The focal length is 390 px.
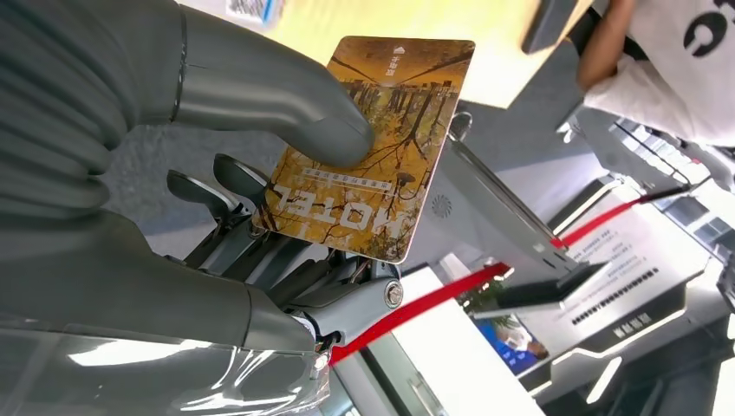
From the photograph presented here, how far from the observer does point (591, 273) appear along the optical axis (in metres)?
1.21

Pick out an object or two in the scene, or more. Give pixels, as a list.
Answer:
- hotel card (399, 152)
